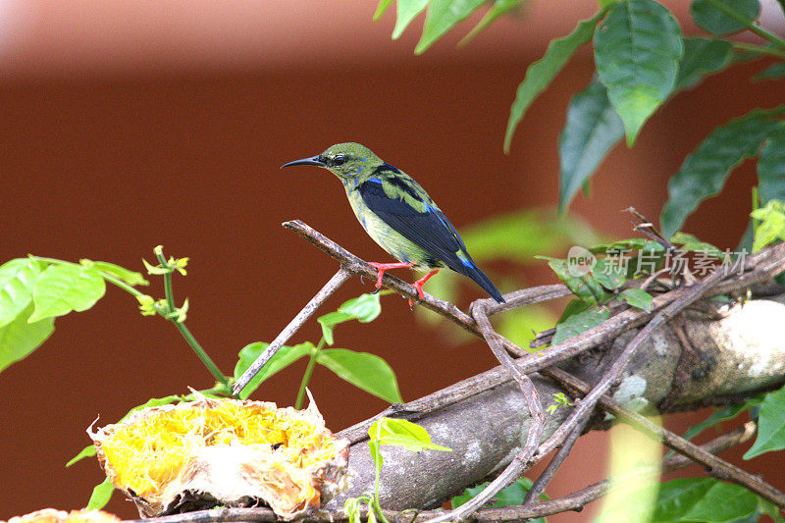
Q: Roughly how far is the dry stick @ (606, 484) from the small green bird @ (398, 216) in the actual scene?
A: 16.1 centimetres
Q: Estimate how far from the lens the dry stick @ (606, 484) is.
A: 53.5 centimetres
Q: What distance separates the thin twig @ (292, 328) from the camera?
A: 44.2 centimetres
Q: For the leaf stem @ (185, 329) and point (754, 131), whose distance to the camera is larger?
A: point (754, 131)
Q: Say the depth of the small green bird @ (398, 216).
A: 52.6 centimetres
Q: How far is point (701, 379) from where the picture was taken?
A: 58.5 centimetres
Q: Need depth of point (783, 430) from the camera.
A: 52.3 centimetres
